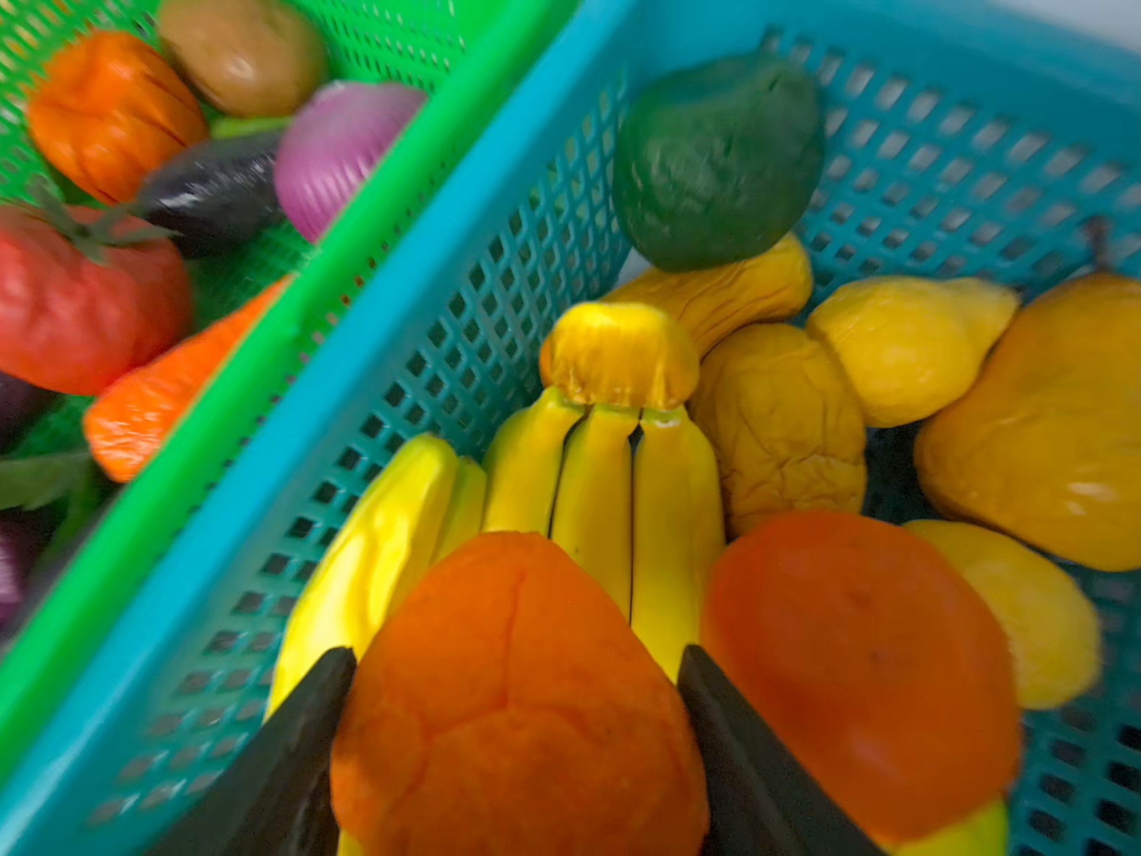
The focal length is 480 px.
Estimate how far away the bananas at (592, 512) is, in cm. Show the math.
Physical size ~ 2.4 cm
Opposite edges: (553, 510), (631, 514)
Size in the image = sqrt((631 - 553)**2 + (514 - 510)**2) = 78 px
Depth = focal length * physical size / size in the image = 480 * 2.4 / 78 = 14.8 cm
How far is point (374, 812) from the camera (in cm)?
6.8
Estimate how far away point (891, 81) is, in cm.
15.2
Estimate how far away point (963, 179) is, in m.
0.16
